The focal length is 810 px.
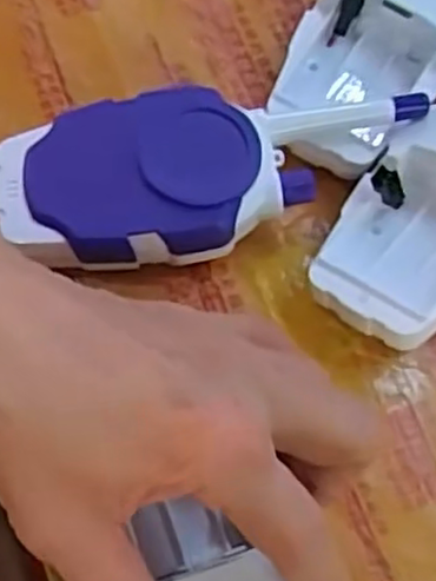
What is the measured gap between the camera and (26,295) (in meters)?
0.21

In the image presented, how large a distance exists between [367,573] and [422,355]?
8.6 centimetres

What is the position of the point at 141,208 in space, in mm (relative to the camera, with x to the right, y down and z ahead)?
(-28, -30, 293)

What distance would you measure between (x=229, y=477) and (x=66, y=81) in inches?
8.53

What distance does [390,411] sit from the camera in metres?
0.31

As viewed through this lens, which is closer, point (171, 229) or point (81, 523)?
point (81, 523)

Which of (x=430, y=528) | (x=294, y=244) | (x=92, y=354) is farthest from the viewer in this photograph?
(x=294, y=244)

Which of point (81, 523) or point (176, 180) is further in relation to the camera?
point (176, 180)

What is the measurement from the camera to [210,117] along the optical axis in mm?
305

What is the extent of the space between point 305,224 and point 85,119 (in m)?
0.10

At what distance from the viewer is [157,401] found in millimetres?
201

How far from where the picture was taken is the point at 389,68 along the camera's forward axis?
36.1cm

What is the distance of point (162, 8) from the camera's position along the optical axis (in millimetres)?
373

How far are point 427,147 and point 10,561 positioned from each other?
0.762 feet

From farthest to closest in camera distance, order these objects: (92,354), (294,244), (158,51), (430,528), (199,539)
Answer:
1. (158,51)
2. (294,244)
3. (430,528)
4. (199,539)
5. (92,354)

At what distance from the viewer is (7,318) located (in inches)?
8.16

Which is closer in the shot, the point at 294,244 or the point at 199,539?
the point at 199,539

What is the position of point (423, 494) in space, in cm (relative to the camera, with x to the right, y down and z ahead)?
(7.5, 7.5, 30.2)

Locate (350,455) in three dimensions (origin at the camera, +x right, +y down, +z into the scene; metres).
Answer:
(0.038, 0.048, 0.238)

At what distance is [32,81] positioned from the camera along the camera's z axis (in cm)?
35.0

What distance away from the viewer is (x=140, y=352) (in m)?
0.21

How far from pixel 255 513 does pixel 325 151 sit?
166 mm

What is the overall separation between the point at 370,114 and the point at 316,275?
6.7 centimetres
